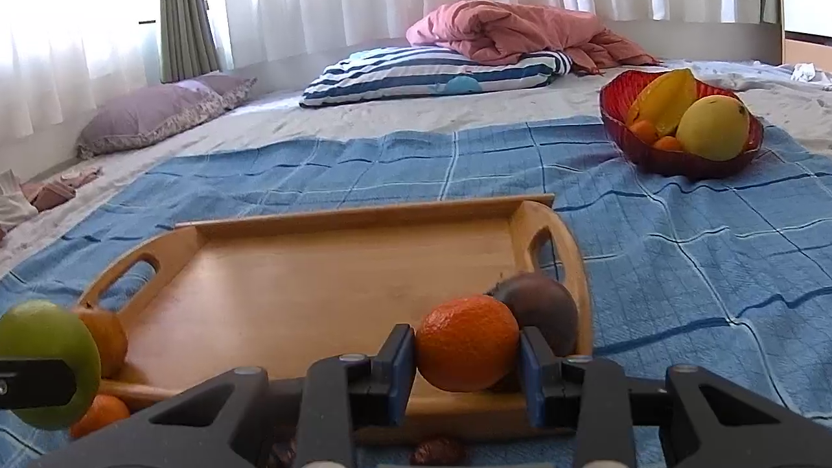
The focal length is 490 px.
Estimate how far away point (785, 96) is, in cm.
87.7
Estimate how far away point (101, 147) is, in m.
1.17
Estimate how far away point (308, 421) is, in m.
0.07
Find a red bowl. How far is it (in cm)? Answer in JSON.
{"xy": [621, 91], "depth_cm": 62.6}
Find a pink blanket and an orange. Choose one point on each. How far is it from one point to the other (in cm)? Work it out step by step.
Pink blanket: pixel (488, 32), depth: about 117.5 cm
Orange: pixel (466, 342), depth: about 13.1 cm
Gap across the image: about 51.3 cm
Depth gap = 117.5 - 13.1 = 104.4 cm
Total distance = sqrt(gap across the image^2 + depth gap^2) = sqrt(51.3^2 + 104.4^2) = 116.3 cm
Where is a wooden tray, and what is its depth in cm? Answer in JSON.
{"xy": [272, 292], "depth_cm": 33.9}
